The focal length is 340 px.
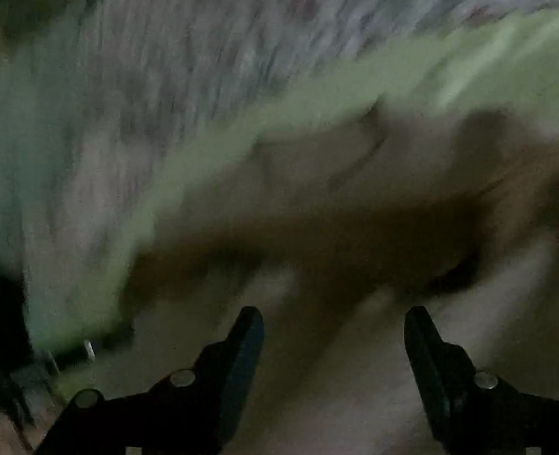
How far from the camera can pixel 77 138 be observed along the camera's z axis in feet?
2.075

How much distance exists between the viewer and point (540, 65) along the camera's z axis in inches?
7.40

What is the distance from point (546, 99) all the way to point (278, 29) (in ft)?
1.066

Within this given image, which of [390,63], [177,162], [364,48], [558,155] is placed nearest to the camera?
[558,155]

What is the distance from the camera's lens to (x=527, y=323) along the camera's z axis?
0.112 meters

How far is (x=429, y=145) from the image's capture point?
22.1cm

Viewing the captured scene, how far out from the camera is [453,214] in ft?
0.574

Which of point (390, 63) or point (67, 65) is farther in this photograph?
point (67, 65)

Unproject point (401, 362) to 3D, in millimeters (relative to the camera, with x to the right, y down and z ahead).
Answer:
(58, 67, 149)

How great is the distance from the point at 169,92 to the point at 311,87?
27.1cm

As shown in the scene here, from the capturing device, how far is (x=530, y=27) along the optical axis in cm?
21.1

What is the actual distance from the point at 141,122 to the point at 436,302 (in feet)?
2.177

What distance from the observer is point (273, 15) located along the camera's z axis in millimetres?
364

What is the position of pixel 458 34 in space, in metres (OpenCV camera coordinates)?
(0.176, -0.201, 0.268)

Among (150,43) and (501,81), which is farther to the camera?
(150,43)

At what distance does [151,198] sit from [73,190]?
8.46 inches

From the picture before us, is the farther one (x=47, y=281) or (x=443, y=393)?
(x=47, y=281)

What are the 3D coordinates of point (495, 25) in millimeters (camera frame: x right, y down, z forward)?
(208, -206, 240)

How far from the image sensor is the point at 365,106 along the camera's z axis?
300 mm

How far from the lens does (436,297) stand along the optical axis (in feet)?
0.507

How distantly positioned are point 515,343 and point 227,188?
1.035 ft

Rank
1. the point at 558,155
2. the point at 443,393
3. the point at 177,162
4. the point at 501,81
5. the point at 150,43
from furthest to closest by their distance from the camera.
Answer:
1. the point at 177,162
2. the point at 150,43
3. the point at 501,81
4. the point at 558,155
5. the point at 443,393

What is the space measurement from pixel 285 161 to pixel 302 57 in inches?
6.71
